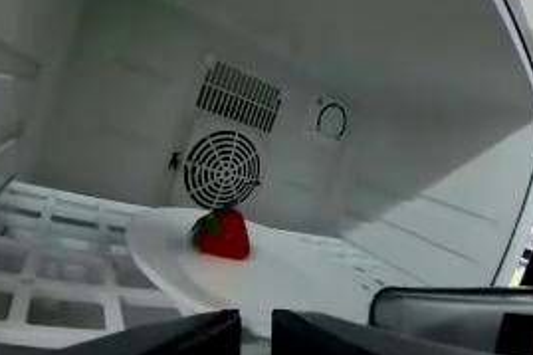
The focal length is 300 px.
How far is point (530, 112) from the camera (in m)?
0.205
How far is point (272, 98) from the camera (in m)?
0.303
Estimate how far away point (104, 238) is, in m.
0.165
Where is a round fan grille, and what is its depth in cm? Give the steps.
Position in the image: (224, 163)
Edges: (185, 173), (260, 165)
Size in pixels = √((260 - 185)² + (173 - 165)²) = 75 px
Physical size ≈ 7.7 cm
Distance = focal length · physical size / size in pixels = 300 · 7.7 / 75 = 30.8 cm
